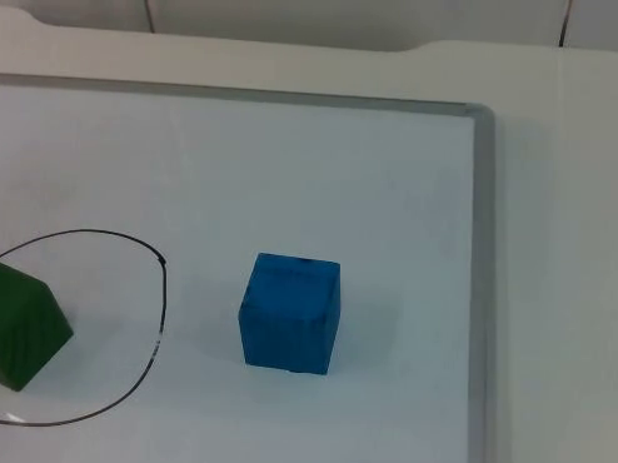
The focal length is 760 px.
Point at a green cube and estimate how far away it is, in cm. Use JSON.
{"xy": [25, 328], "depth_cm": 43.2}
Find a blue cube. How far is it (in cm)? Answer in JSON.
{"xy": [289, 313], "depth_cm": 41.7}
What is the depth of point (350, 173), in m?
0.57
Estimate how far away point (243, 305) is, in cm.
42.1
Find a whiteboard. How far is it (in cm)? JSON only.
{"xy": [220, 182], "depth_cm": 56.3}
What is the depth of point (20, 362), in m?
0.44
